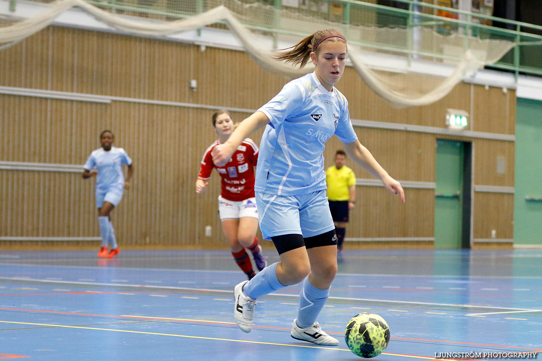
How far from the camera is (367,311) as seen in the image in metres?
5.74

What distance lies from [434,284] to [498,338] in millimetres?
4632

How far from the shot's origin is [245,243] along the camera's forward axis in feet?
24.8

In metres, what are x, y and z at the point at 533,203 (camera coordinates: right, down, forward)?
(8.67, 0.76, 25.19)

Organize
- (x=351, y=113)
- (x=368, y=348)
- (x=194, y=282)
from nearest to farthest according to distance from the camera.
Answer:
(x=368, y=348), (x=194, y=282), (x=351, y=113)

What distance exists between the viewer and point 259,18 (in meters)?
15.1

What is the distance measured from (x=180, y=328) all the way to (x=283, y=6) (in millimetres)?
12897

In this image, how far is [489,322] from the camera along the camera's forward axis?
509 cm

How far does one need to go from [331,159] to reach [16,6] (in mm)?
9186

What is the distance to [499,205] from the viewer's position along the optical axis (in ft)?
78.7

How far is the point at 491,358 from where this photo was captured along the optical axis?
3.50m

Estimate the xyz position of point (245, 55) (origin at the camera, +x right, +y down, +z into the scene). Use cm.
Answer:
(-61, -300, 1820)

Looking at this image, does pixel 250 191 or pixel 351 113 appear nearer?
pixel 250 191

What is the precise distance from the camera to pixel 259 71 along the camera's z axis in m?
18.5

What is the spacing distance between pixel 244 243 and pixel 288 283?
3383mm

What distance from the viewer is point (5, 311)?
17.8ft

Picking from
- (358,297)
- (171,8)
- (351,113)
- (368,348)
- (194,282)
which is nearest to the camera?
(368,348)

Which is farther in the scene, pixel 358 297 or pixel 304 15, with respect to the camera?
pixel 304 15

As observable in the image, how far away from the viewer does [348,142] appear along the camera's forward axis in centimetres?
470

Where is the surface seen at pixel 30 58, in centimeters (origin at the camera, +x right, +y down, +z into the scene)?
(-478, -243, 1516)

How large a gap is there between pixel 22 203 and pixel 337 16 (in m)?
8.19

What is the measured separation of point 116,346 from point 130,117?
12924 millimetres

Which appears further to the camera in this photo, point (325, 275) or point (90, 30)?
point (90, 30)
